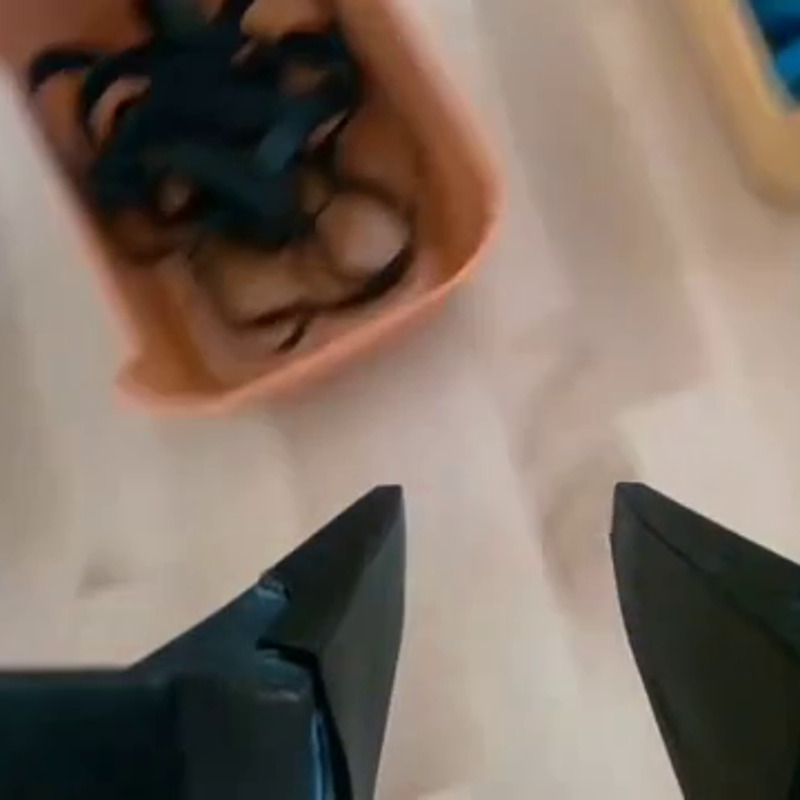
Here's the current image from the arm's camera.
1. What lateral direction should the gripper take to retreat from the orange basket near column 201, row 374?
right
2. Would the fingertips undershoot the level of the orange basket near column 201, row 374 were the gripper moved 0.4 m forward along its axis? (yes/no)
no
